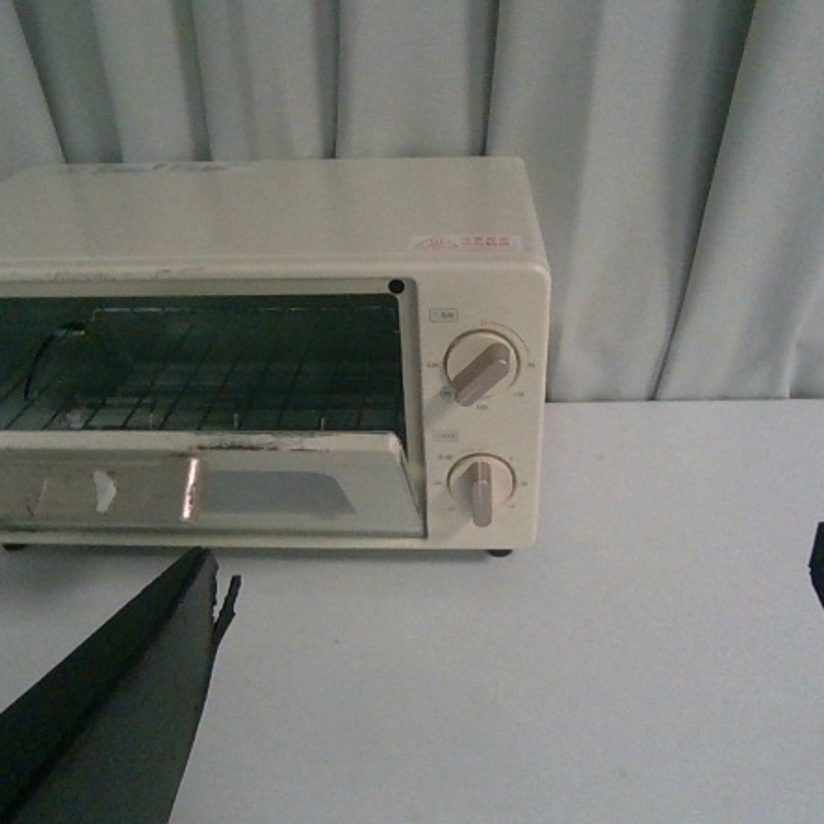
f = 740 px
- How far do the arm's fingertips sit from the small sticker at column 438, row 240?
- Around 267 mm.
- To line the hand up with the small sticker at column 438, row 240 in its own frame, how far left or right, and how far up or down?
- 3 mm left, 46 mm down.
